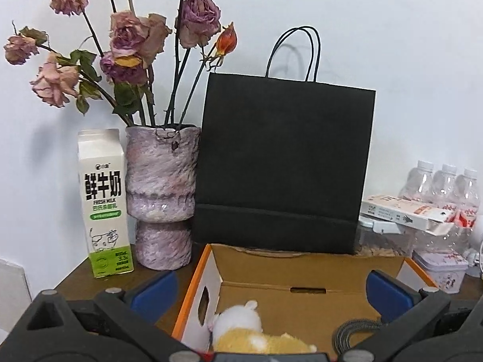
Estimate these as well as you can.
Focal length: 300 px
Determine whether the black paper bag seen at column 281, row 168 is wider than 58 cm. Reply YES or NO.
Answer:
NO
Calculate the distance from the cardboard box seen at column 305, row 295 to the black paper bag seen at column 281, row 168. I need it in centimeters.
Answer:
Just about 20.3 cm.
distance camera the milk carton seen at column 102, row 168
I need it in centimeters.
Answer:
I'd say 38.6 cm.
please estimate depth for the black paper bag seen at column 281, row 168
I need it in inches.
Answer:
The black paper bag seen at column 281, row 168 sits about 17.2 in away.
